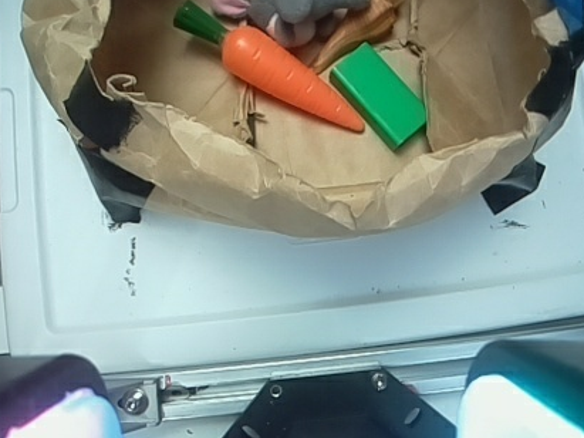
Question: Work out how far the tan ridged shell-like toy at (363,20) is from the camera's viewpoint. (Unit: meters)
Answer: 0.276

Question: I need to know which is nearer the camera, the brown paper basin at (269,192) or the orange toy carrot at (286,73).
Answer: brown paper basin

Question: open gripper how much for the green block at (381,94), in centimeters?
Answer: 3.2

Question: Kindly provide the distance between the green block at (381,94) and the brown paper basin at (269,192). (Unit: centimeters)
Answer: 14.3

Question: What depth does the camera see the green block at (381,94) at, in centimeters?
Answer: 27.5

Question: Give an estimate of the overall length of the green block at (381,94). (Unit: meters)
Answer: 0.062

